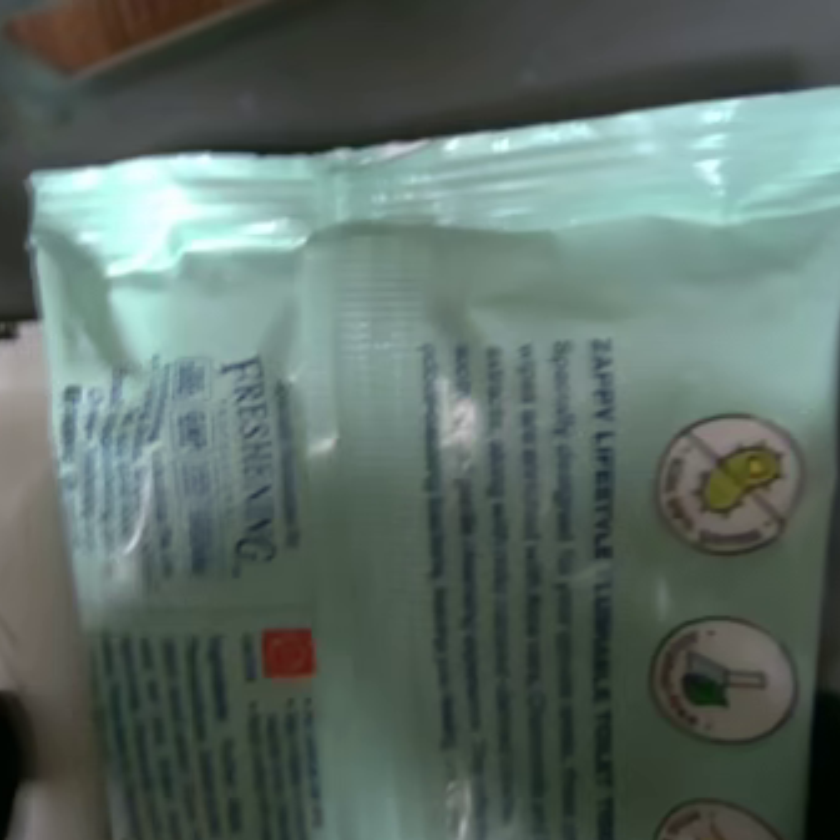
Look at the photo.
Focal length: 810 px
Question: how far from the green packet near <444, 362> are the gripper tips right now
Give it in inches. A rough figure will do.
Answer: 2 in

